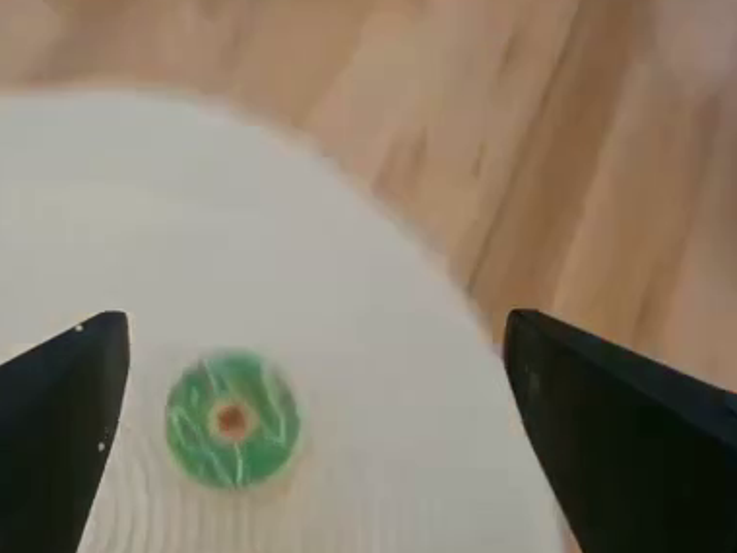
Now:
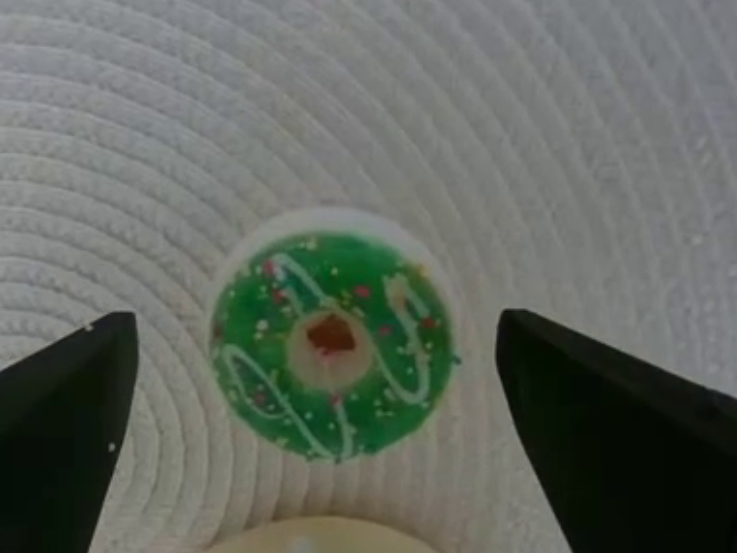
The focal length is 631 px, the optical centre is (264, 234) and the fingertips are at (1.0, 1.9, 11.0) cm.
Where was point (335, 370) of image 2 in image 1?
[233, 434]
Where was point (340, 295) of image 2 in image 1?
[239, 386]
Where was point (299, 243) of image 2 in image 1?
[217, 355]
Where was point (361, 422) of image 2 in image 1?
[249, 455]
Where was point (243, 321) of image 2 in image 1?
[186, 391]
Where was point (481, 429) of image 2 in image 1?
[319, 479]
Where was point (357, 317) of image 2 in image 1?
[248, 401]
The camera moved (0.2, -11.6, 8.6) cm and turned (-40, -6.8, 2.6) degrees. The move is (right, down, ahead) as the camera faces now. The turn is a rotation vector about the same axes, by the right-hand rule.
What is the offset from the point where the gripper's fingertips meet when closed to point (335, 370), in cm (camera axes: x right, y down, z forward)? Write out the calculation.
Match in image 1: (233, 434)
Lens distortion: small
With the camera's turn undone = (233, 434) rotated by (40, 6.8, -2.6) degrees = (310, -27)
Disparity in y = -27 − 370 = -397 px
Pixels from centre = -27 − 234 = -261 px
Depth = (focal length × move down − pixels from centre × move ahead) ÷ disparity = (631 × (-11.6) − (-261) × 8.6) ÷ (-397) = (-7319.6 − (-2244.6)) ÷ (-397) = -5075 ÷ (-397) = 12.8 cm
Right of the camera = (x − centre x) × depth ÷ focal length = (335 − 264) × 12.8 ÷ 631 = 1.4 cm
Down from the camera = (y − centre y) × depth ÷ focal length = (370 − 234) × 12.8 ÷ 631 = 2.8 cm
From the fingertips = (right, down, depth) − fingertips = (1.4, 2.8, 12.8) − (1.0, 1.9, 11.0) = (0.4, 0.9, 1.8) cm
If I closed now, would that point be between the fingertips? maybe
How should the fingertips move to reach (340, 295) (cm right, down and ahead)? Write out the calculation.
Match in image 1: (239, 386)
Lens distortion: small
With the camera's turn undone = (239, 386) rotated by (40, 6.8, -2.6) degrees = (315, -81)
Disparity in y = -81 − 295 = -376 px
Pixels from centre = -81 − 234 = -315 px
Depth = (focal length × move down − pixels from centre × move ahead) ÷ disparity = (631 × (-11.6) − (-315) × 8.6) ÷ (-376) = (-7319.6 − (-2709)) ÷ (-376) = -4610.6 ÷ (-376) = 12.3 cm
Right of the camera = (x − centre x) × depth ÷ focal length = (340 − 264) × 12.3 ÷ 631 = 1.5 cm
Down from the camera = (y − centre y) × depth ÷ focal length = (295 − 234) × 12.3 ÷ 631 = 1.2 cm
From the fingertips = (right, down, depth) − fingertips = (1.5, 1.2, 12.3) − (1.0, 1.9, 11.0) = (0.5, -0.7, 1.3) cm
If I closed now, would that point be between the fingertips? no
